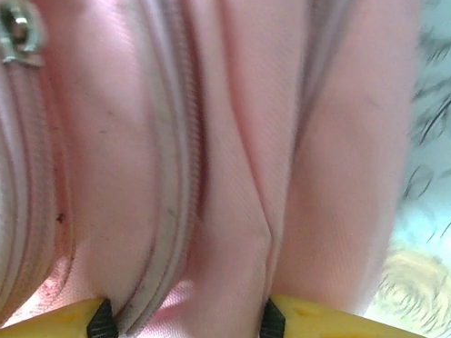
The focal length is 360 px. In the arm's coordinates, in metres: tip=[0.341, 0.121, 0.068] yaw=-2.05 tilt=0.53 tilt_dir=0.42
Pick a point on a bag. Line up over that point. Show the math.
Bag: at (166, 139)
Where the gripper would land: (203, 292)
Error right in the image ≈ -0.006 m
Error up in the image ≈ 0.046 m
Image right, in the arm's axes = (cos(yaw), sin(yaw)) = (cos(-2.05), sin(-2.05)) = (-0.461, -0.887)
Image up, in the arm's axes = (-sin(yaw), cos(yaw)) = (0.887, -0.461)
Move = error right · image right + error up · image up = -0.006 · (-0.461, -0.887) + 0.046 · (0.887, -0.461) = (0.044, -0.016) m
Goal = tip + move = (0.341, 0.121) + (0.044, -0.016) = (0.385, 0.105) m
Distance to move = √(0.044² + (-0.016)²) = 0.047 m
Lined up before moving (within 0.02 m)? 0.047 ≥ 0.02, so no
